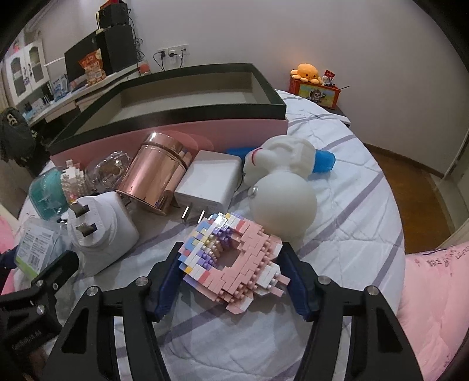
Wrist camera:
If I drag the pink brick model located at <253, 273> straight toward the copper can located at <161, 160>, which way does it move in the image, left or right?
Left
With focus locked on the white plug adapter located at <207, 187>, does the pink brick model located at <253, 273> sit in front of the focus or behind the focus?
In front of the focus
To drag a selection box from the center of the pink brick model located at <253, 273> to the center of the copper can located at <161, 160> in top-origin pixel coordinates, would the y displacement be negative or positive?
Negative
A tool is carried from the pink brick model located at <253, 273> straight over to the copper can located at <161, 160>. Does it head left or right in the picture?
Left
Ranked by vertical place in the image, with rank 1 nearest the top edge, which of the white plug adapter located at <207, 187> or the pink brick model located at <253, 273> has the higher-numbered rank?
The pink brick model
